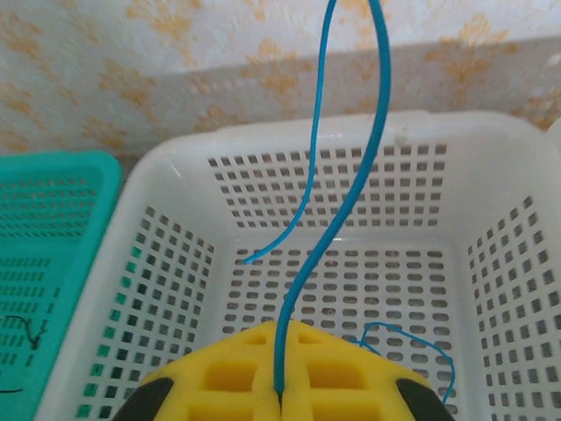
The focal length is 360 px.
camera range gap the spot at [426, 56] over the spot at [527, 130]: 2.5 in
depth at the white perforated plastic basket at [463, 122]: 8.1 in
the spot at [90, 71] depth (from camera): 12.6 in
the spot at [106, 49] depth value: 11.6 in
